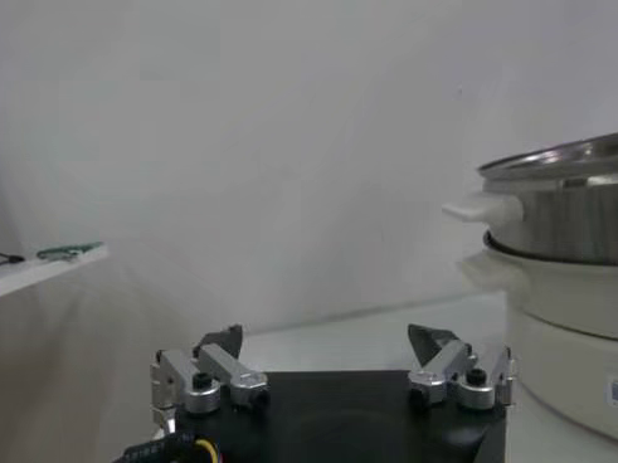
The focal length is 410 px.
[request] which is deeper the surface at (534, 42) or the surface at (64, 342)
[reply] Of the surface at (534, 42) and the surface at (64, 342), the more distant from the viewpoint is the surface at (64, 342).
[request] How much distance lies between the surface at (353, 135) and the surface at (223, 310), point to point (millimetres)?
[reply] A string stretched from the surface at (353, 135) to the surface at (223, 310) would measure 372 millimeters.
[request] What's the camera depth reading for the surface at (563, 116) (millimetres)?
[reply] The camera is separated from the surface at (563, 116) by 631 millimeters.
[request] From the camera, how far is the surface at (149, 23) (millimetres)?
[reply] The distance from the camera to the surface at (149, 23) comes out to 671 millimeters.
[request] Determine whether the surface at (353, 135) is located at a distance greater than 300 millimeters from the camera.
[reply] yep
